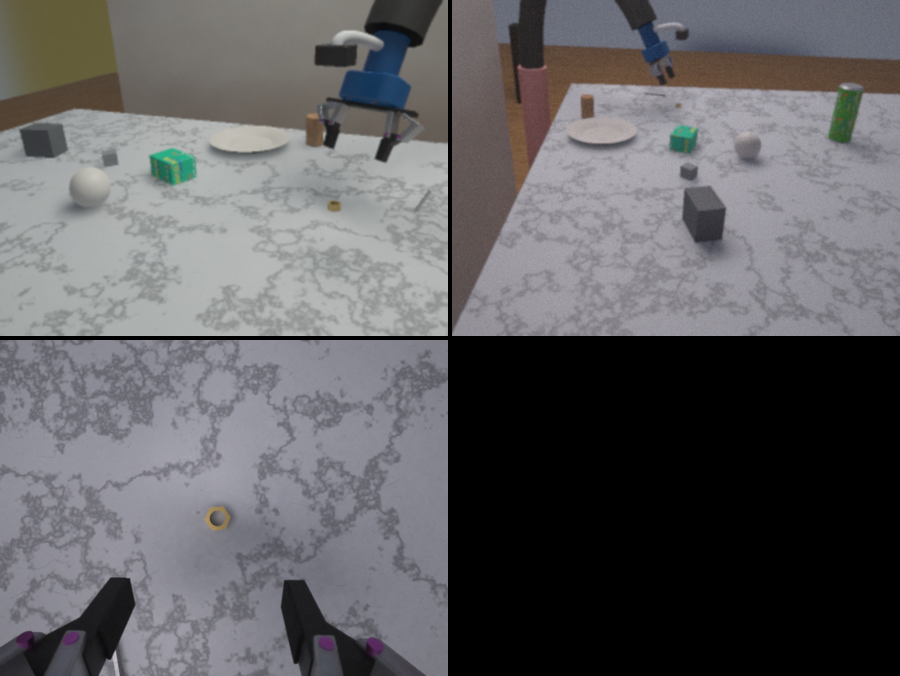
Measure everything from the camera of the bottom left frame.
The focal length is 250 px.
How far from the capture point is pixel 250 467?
183 millimetres

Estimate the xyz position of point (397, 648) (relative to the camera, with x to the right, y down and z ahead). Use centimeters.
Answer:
(12.3, 9.9, 17.6)

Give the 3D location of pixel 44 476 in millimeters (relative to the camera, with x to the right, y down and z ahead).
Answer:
(-134, -23, 185)

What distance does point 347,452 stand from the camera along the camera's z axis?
0.182 metres

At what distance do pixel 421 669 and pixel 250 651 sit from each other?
0.394ft

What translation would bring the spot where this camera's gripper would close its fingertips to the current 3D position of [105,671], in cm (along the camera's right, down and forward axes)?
(-7.8, 7.9, 6.7)

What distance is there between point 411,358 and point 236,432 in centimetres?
13.9

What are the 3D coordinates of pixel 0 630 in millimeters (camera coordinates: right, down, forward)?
(-163, 89, 182)

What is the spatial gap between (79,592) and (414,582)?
0.241 m

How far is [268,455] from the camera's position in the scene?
183mm

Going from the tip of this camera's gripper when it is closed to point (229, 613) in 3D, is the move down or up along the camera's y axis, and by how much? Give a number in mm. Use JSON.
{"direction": "down", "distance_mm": 38}

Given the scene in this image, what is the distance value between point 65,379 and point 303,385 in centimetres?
17.8

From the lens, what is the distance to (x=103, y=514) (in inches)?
7.22

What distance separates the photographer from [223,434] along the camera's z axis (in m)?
0.184

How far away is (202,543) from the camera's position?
0.181 metres

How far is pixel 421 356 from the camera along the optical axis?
0.183m

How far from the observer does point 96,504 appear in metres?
0.184

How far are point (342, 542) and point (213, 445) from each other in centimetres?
11.7

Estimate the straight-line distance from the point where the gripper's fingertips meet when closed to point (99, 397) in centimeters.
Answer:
16.6

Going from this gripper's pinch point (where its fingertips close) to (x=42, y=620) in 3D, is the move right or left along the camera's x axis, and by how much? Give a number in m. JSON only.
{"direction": "left", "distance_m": 0.124}

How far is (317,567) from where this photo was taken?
17.9 centimetres

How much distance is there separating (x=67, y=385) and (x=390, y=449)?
9.60 inches
